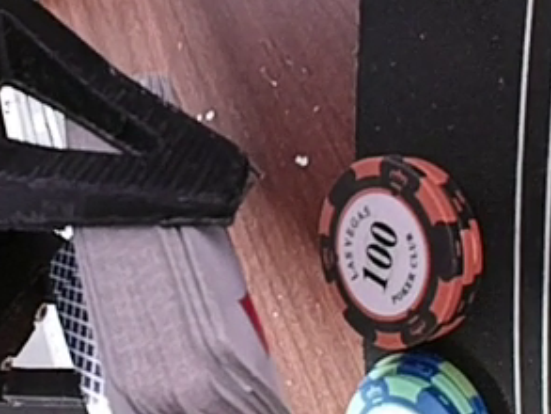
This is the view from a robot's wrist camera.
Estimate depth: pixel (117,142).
0.12 metres
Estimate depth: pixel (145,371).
0.08 metres
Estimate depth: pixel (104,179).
0.10 metres
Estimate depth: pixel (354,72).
0.15 metres
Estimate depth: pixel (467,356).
0.13 metres
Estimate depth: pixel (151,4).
0.24 metres
